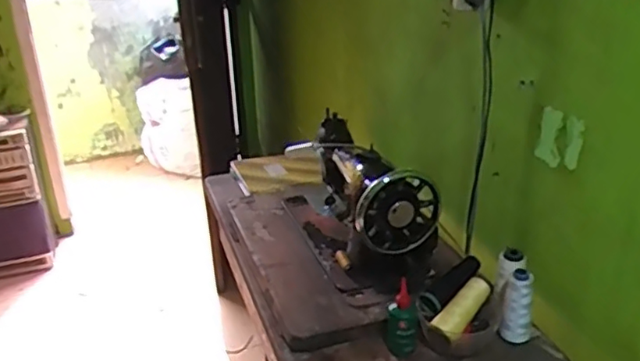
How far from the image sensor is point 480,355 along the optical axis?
2.989 feet

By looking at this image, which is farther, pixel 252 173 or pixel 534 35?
pixel 252 173

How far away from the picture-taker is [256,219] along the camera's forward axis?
130.3cm

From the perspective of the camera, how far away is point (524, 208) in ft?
3.398

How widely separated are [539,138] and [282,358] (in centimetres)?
52.7

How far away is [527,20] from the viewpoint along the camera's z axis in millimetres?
957

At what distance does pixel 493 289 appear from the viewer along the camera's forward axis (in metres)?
0.965

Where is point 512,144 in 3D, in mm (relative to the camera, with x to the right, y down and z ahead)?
(329, -62, 1055)

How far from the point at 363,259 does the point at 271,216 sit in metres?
0.283

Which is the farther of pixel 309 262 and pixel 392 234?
pixel 309 262

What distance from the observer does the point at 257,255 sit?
1.191 metres

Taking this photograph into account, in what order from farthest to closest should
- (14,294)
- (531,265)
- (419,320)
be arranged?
(14,294), (531,265), (419,320)

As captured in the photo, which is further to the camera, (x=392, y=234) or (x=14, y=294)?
(x=14, y=294)

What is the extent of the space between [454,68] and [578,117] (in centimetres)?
40.7

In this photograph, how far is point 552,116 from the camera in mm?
924

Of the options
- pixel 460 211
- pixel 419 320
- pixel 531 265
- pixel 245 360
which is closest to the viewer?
pixel 419 320

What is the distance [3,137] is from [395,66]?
1871 millimetres

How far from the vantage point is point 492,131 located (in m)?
1.077

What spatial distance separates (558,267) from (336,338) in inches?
14.27

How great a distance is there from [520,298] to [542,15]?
0.419 meters

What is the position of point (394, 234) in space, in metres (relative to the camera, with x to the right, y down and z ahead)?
(0.119, 0.085, 0.984)

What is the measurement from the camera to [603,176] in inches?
33.80

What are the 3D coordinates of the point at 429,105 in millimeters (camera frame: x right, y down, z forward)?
(242, -166, 1362)
